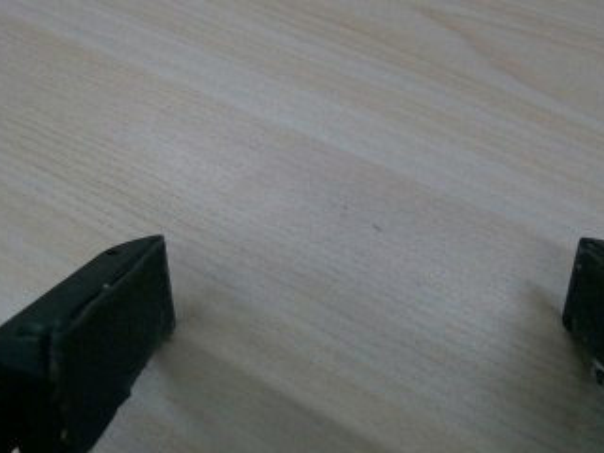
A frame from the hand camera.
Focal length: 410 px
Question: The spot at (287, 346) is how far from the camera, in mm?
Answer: About 97 millimeters from the camera.

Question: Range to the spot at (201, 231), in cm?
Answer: The spot at (201, 231) sits about 11.1 centimeters away.

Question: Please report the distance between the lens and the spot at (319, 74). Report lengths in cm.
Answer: Approximately 13.4 centimeters.

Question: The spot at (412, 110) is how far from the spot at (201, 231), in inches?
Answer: Close to 2.9 inches.

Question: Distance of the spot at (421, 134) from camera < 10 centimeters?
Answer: No.

